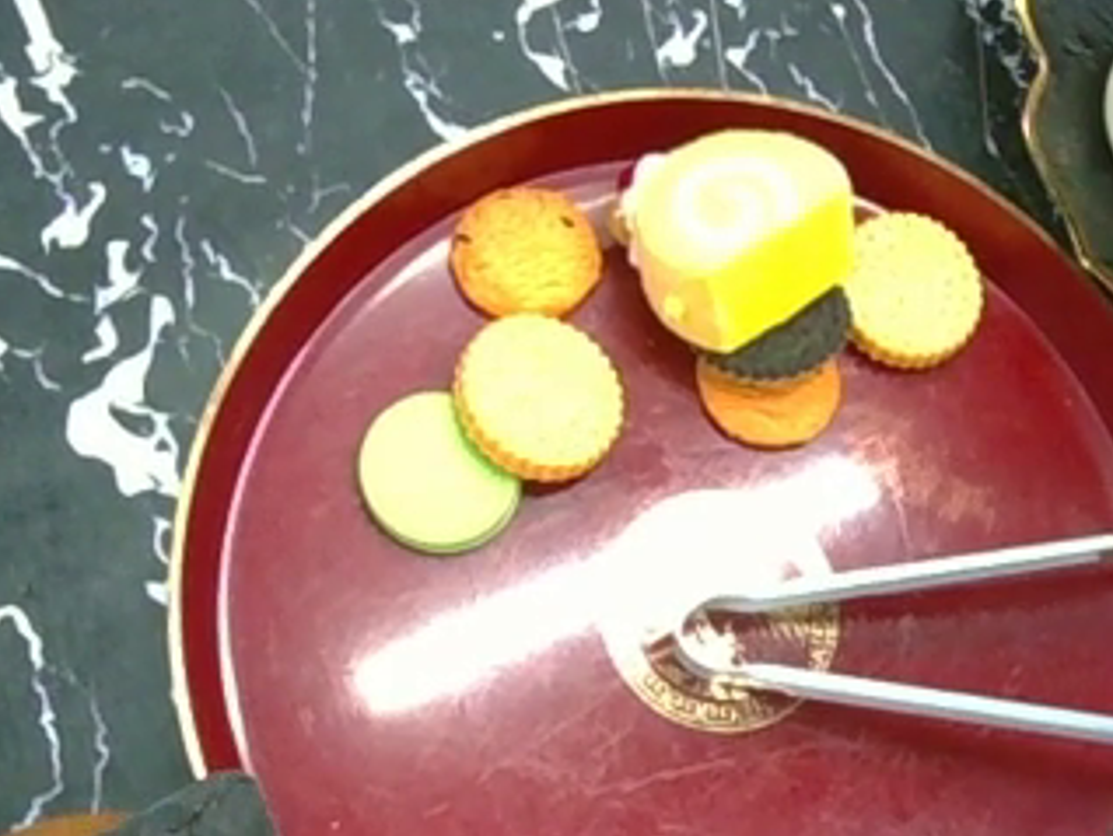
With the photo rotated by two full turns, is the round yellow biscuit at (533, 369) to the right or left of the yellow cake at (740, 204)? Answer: left
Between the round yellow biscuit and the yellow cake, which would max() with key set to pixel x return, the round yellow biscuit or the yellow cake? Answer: the yellow cake
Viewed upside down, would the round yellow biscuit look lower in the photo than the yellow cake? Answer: no
